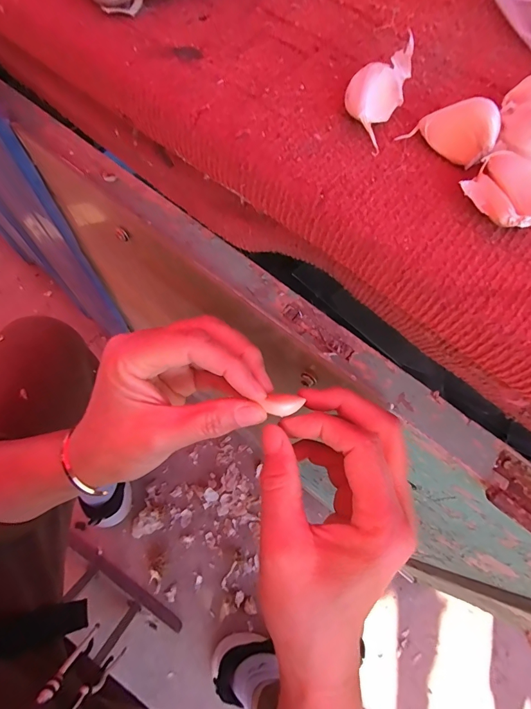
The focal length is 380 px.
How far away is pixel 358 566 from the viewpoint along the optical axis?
17.5 cm

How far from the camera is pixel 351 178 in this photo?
0.529 feet

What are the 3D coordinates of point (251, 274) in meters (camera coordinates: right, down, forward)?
(-0.010, -0.057, 0.270)

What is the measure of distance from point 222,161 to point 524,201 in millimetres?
128

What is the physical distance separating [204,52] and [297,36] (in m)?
0.048

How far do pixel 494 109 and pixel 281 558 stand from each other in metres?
0.216

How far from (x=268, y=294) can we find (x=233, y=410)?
9.1 cm

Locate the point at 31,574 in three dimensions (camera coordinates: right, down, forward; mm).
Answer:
(-252, 236, 408)

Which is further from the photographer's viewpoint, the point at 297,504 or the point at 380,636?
the point at 380,636

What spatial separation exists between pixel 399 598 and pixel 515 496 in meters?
0.676

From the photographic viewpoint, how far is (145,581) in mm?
726

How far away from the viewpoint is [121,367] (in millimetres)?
208

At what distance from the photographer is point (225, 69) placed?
18.2 centimetres

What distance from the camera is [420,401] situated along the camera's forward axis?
0.243 m

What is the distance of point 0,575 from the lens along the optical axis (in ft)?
1.238

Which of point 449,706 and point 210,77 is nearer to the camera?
point 210,77

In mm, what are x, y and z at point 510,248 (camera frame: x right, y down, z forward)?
(97, -42, 151)

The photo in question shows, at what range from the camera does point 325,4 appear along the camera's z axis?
0.201 metres

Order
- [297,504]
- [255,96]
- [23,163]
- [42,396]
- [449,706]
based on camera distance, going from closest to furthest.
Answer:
1. [255,96]
2. [297,504]
3. [23,163]
4. [42,396]
5. [449,706]

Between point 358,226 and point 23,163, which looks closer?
point 358,226

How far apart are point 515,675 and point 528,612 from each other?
19.94 inches

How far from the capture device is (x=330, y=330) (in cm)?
25.7

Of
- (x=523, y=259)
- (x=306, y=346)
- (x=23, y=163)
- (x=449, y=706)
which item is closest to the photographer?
(x=523, y=259)
